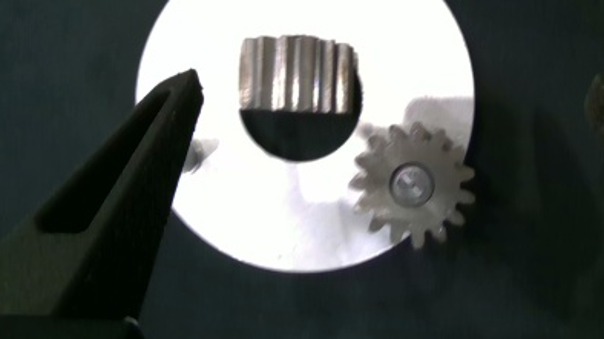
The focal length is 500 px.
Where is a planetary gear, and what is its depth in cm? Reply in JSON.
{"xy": [411, 175], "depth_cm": 16.5}
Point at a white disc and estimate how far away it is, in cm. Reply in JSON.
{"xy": [265, 204], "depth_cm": 19.6}
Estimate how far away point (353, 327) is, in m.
0.199
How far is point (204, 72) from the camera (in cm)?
19.9
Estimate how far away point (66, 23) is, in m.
0.215
